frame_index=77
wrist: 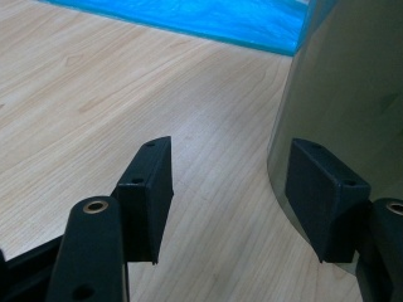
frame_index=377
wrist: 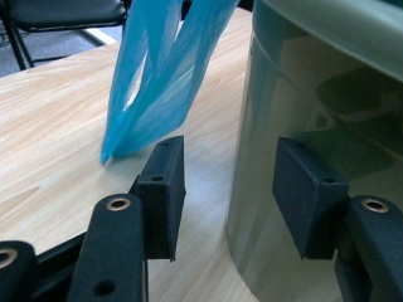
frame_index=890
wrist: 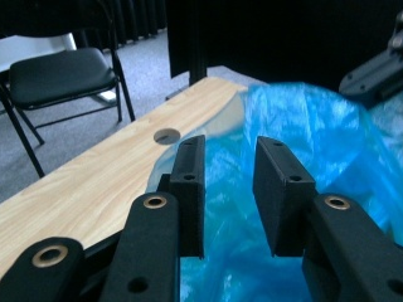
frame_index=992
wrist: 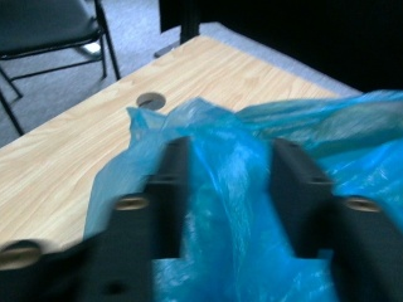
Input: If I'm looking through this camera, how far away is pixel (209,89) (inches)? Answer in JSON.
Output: {"result_in": 19.8}
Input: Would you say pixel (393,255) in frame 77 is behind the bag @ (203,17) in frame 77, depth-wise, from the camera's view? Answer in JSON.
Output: {"result": false}
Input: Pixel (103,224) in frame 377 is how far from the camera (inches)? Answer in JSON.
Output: {"result_in": 2.5}
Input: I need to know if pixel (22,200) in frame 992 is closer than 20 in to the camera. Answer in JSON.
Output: {"result": true}
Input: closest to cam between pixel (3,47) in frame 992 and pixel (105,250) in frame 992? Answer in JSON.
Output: {"result": "pixel (105,250) in frame 992"}
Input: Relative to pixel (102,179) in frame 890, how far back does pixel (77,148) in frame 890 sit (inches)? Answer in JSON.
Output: {"result_in": 38.5}
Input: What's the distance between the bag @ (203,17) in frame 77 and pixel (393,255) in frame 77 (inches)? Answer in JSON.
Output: {"result_in": 12.4}
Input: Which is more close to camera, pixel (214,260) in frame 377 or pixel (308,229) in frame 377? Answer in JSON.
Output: {"result": "pixel (308,229) in frame 377"}
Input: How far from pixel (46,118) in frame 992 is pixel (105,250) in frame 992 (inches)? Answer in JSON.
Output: {"result_in": 55.4}
